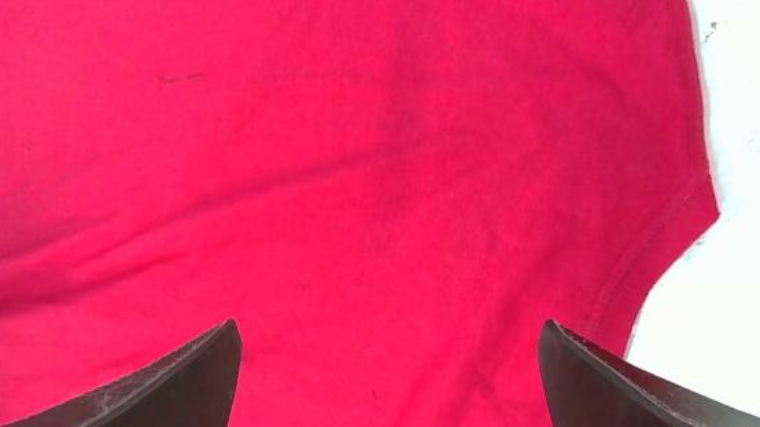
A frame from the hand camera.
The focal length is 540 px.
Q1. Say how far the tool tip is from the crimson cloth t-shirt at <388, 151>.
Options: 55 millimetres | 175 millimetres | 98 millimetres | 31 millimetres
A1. 175 millimetres

